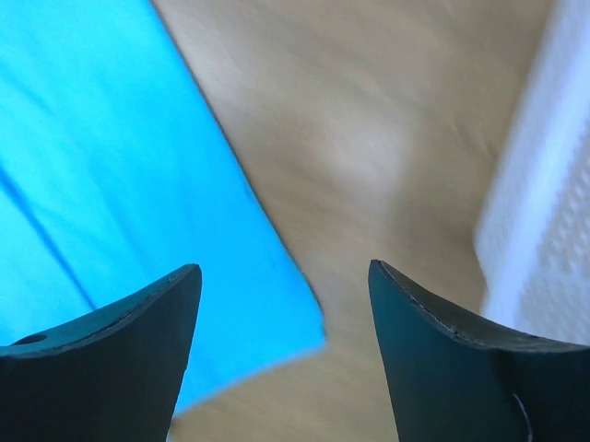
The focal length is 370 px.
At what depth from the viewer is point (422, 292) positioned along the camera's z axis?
0.348 ft

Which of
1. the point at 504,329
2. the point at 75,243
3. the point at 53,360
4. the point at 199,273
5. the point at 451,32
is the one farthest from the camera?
the point at 75,243

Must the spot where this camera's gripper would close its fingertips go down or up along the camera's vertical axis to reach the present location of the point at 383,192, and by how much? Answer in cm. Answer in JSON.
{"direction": "up", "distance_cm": 4.0}

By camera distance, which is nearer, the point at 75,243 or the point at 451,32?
the point at 451,32

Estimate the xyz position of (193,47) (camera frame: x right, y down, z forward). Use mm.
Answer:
(-67, -114, 233)

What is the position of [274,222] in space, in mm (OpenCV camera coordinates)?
(-16, -1, 254)

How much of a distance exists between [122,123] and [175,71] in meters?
0.05

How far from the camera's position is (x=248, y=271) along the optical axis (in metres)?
0.26

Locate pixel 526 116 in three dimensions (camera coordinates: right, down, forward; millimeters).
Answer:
(148, -69, 232)

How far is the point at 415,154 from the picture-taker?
242 mm

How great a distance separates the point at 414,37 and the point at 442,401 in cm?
22.1

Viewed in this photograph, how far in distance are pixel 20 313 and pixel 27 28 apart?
20.3cm

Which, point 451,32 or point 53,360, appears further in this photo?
point 451,32

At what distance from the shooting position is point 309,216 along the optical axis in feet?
0.83

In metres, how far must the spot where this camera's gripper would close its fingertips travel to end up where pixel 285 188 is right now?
0.11

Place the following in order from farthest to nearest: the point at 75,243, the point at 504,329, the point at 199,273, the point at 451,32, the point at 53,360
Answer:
the point at 75,243
the point at 451,32
the point at 199,273
the point at 504,329
the point at 53,360

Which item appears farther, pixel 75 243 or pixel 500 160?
pixel 75 243

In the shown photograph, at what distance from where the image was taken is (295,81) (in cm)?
23.5

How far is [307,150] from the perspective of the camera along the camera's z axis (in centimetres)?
24.4

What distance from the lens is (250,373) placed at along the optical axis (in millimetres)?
279

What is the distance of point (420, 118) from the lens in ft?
0.78

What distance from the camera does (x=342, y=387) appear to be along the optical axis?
0.913 ft

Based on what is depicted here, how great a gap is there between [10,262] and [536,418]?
327 millimetres

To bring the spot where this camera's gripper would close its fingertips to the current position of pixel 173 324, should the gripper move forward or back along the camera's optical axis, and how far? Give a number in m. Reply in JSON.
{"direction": "back", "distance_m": 0.033}

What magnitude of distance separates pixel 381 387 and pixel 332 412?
44 mm

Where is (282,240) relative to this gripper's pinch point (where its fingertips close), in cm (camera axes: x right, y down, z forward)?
(-0.5, -0.7, 10.8)

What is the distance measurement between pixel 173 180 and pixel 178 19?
0.336 feet
